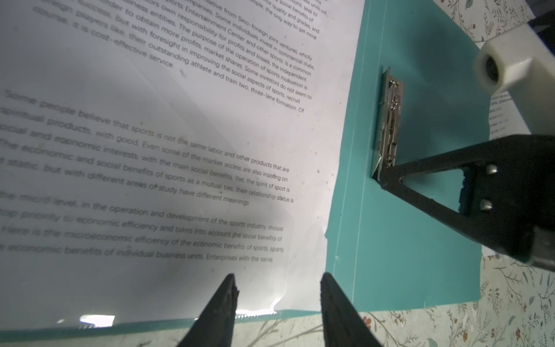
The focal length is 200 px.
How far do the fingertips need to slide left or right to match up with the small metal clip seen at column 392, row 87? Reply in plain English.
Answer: 10.8 cm to the right, roughly.
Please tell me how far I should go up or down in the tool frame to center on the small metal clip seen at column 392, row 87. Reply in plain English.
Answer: The small metal clip seen at column 392, row 87 is 7.4 cm up.
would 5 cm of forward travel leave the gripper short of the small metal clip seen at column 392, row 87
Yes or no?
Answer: yes
